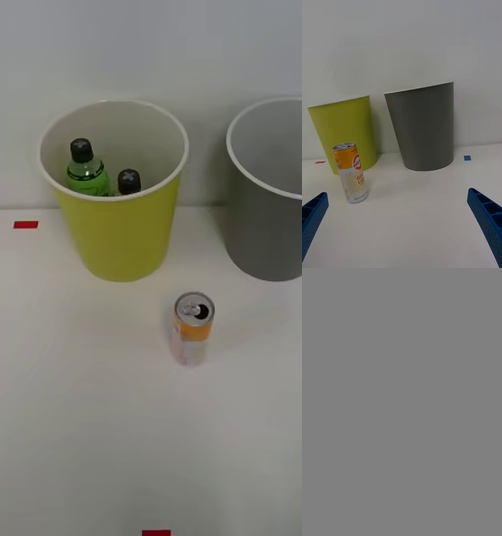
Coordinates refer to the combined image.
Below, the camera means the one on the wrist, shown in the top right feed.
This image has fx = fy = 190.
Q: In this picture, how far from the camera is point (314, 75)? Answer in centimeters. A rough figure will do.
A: 70 cm
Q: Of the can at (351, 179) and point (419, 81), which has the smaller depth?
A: the can at (351, 179)
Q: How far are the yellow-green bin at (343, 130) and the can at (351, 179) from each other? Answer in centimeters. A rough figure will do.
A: 19 cm
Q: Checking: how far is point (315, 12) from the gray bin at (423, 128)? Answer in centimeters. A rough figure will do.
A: 54 cm
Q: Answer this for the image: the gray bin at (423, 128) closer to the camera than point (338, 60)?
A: yes
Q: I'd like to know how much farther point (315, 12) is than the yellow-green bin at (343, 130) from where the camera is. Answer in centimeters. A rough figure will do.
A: 8 cm
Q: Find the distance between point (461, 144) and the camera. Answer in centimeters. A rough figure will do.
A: 69 cm
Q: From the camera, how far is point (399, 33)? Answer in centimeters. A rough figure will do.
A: 61 cm
